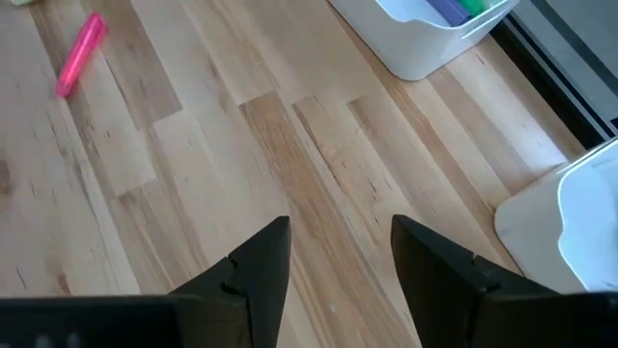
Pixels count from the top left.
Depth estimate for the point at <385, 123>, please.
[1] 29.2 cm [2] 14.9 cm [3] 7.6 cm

1

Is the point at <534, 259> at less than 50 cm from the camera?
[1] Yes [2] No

1

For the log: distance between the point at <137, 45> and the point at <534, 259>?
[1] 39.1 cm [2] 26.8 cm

1

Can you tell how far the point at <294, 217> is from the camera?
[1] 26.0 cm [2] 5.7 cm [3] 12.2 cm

1

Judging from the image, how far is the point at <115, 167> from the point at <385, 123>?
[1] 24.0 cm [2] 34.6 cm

1

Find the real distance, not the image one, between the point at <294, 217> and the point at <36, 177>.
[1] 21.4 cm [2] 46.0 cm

1

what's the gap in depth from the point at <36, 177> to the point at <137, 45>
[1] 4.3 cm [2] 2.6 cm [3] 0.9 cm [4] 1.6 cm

1

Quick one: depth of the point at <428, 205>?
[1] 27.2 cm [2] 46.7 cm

1

